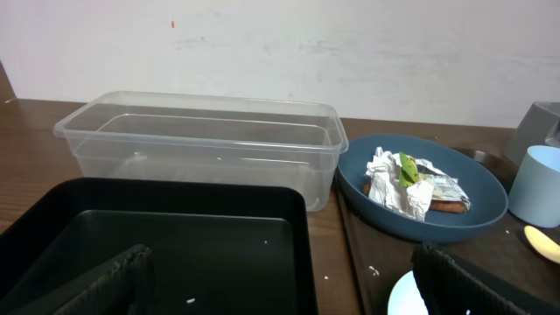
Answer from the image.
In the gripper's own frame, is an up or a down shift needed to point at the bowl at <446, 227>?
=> down
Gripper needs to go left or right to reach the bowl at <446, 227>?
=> right
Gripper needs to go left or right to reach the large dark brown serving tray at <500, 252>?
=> right
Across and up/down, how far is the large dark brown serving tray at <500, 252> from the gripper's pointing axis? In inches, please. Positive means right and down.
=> [9.6, 6.3]
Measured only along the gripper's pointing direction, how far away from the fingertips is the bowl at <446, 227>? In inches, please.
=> 6.0
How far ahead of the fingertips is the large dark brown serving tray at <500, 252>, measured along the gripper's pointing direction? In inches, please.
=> 6.5
